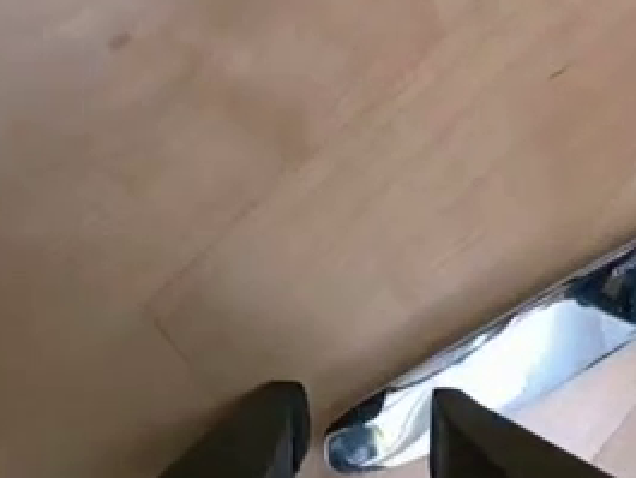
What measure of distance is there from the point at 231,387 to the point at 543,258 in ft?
0.195

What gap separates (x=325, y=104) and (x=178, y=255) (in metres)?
0.026

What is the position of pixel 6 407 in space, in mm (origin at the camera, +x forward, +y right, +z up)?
(82, -34, -18)

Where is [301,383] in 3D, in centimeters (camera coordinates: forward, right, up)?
(10.5, -0.2, -2.0)

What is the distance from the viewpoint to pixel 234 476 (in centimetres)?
7.4

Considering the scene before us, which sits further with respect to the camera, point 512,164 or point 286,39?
point 512,164

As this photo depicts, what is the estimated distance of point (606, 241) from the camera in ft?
0.455

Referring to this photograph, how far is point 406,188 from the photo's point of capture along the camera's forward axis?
109 mm

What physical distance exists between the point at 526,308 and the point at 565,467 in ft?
0.170

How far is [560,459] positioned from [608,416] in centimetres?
7.7

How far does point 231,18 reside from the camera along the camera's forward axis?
8.8 cm

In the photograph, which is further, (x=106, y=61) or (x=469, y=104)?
(x=469, y=104)

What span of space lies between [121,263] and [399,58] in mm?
45

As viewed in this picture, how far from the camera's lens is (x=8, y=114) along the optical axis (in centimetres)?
7.6

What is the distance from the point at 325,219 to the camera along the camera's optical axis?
10.2 centimetres

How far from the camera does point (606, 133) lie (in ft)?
0.432

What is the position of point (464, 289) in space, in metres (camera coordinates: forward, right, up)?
(0.120, 0.022, -0.008)

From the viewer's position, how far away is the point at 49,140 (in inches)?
3.12

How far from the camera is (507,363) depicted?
0.127 metres

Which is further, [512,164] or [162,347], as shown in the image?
[512,164]

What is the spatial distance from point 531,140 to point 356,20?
3.9 centimetres
